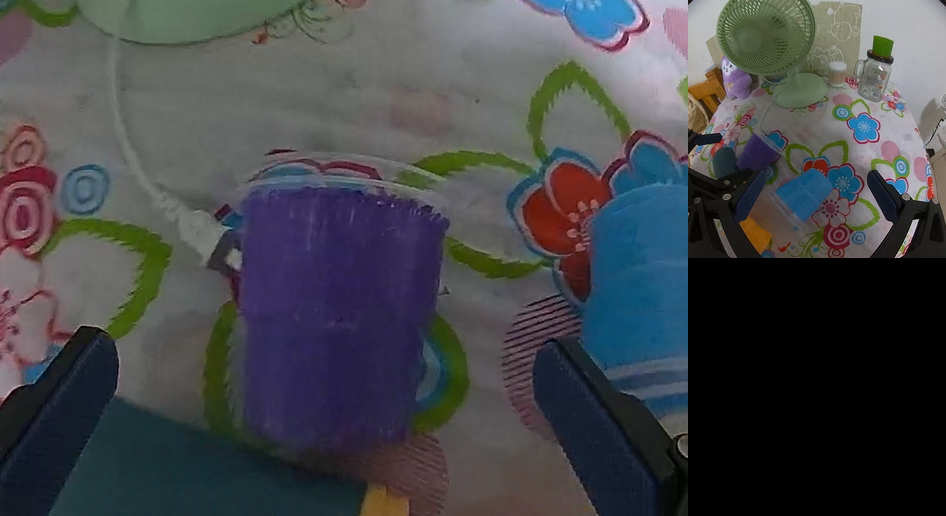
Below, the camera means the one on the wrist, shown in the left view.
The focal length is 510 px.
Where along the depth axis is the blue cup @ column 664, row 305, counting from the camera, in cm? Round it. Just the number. 13
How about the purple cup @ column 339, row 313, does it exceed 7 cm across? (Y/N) N
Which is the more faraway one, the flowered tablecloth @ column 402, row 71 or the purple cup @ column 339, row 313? flowered tablecloth
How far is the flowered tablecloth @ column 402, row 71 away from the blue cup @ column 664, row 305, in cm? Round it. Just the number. 16
